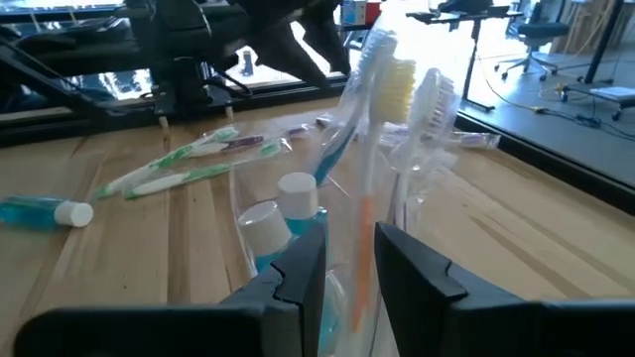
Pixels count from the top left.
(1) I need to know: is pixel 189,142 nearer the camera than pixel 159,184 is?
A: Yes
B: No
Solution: B
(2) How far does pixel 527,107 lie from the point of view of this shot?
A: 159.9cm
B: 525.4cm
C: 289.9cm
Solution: C
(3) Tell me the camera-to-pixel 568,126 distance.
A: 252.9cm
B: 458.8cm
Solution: A
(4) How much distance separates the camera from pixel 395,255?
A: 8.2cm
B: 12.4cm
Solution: A
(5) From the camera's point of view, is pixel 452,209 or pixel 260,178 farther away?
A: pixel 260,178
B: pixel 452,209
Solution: A
